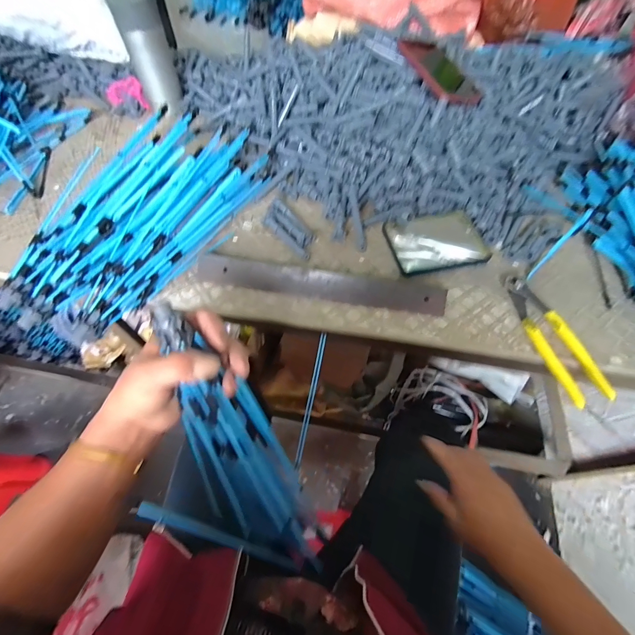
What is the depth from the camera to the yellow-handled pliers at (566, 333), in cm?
37.4
